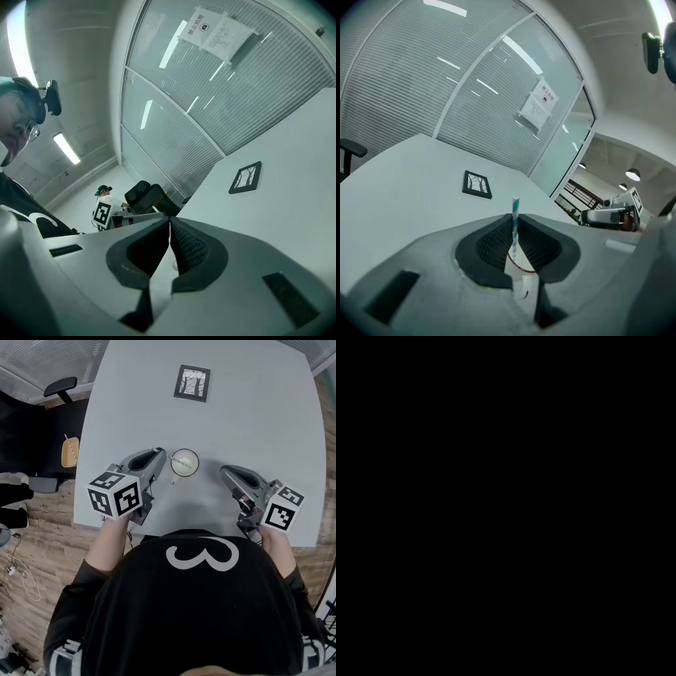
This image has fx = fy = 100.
the point at <487, 138> depth (from camera) ... 83.5 cm
the point at <590, 133> behind the notice seen at <539, 106> (depth) ... 64.1 cm
the point at <540, 136> depth estimate ... 106.3 cm
farther from camera (the point at <539, 136> vs the point at <490, 101>) ... The point at <539, 136>
viewer distance to the point at <589, 96> ... 107.0 cm
the point at <579, 114> distance from viewpoint ... 123.4 cm
